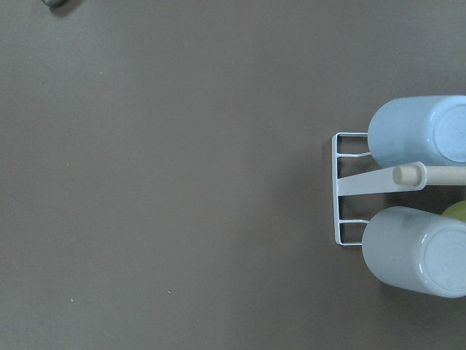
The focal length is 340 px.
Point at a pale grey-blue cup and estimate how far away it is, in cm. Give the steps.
Location: (415, 251)
Opposite edges: (409, 290), (425, 211)
Apparent size = √((425 - 409)² + (290 - 211)²) = 81 px
Real size ≈ 6.7 cm
Depth = focal length · real size / apparent size = 340 · 6.7 / 81 = 28.1 cm
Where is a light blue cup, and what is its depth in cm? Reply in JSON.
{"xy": [419, 131], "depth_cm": 26.8}
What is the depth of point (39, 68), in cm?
40.5
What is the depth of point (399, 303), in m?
0.396
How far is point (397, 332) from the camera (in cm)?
39.2
